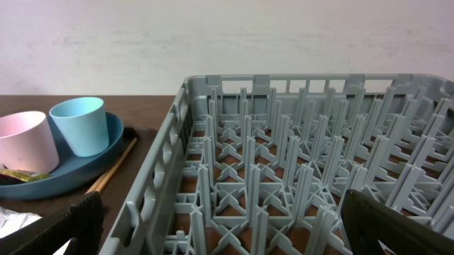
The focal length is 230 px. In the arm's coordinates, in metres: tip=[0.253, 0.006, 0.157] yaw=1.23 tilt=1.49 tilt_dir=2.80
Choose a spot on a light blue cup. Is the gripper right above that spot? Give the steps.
Light blue cup: pixel (81, 133)
Going straight down, the gripper lands: below the image
Offset right in the image: about -0.222 m
Offset up in the image: about 0.232 m
Image right, in the arm's axes = (cos(yaw), sin(yaw)) = (cos(1.23), sin(1.23)) = (0.334, 0.942)
Image up, in the arm's axes = (-sin(yaw), cos(yaw)) = (-0.942, 0.334)
Move = offset right * image right + offset up * image up = -0.222 * (0.334, 0.942) + 0.232 * (-0.942, 0.334) = (-0.293, -0.132) m
New position = tip + move = (0.253, 0.006) + (-0.293, -0.132) = (-0.040, -0.126) m
Distance to move = sqrt((-0.293)^2 + (-0.132)^2) = 0.321 m
Lined up (within 0.02 m)? 0.321 >= 0.02, so no
